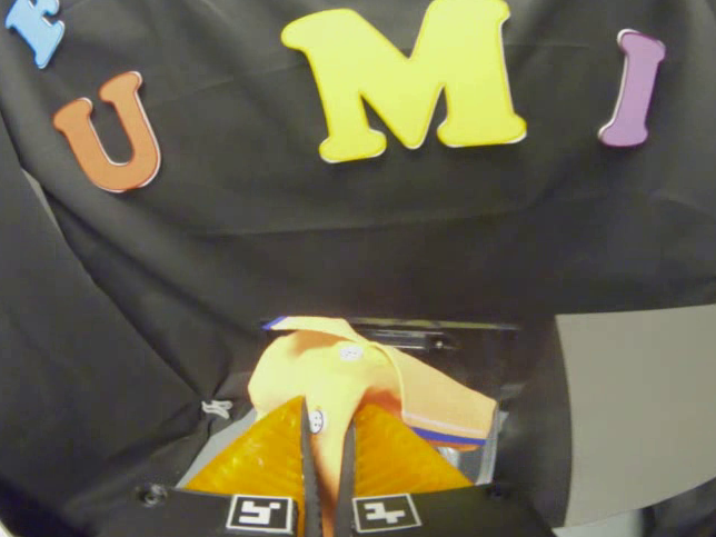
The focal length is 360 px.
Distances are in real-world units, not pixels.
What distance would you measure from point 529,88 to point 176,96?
0.640 metres

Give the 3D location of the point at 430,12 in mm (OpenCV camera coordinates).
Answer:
(123, -446, 401)

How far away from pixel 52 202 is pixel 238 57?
66.1cm

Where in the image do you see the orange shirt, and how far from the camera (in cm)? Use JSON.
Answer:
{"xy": [359, 383], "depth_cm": 14.0}

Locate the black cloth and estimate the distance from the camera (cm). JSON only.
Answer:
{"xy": [78, 296], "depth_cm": 74.4}

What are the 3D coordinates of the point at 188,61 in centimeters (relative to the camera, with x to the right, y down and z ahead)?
(-30.0, -43.0, 48.8)

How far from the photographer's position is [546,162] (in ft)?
1.878

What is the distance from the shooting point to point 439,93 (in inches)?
19.87

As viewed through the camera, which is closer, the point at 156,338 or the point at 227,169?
the point at 227,169

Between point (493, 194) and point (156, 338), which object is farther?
point (156, 338)

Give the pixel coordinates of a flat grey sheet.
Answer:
(662, 401)

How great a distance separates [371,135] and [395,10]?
0.257m

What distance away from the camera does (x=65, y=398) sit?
2.407 ft

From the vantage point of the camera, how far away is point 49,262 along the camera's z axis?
656 mm

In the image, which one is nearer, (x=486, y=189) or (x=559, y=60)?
(x=559, y=60)

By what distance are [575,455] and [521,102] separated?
58.7 cm

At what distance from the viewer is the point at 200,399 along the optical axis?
1227mm

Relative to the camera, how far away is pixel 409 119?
1.787 feet

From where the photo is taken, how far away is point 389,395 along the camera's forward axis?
0.472 feet

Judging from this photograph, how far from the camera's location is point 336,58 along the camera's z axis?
18.73 inches
